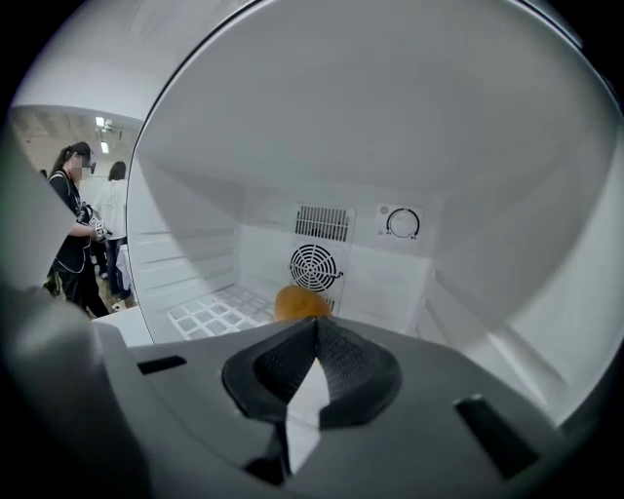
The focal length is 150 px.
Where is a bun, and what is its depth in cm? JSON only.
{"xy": [297, 303], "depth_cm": 16.3}
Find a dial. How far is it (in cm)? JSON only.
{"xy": [400, 223], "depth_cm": 18.8}
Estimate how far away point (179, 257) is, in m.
0.187
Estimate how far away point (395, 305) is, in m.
0.200
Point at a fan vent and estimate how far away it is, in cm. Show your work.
Location: (314, 266)
Edge pixels: (295, 250), (331, 286)
Apparent span = sqrt((331 - 295)^2 + (286 - 250)^2) = 51 px
True span: about 8.4 cm
Distance from the camera = focal length * true span / apparent span = 150 * 8.4 / 51 = 24.7 cm
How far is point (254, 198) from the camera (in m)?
0.283
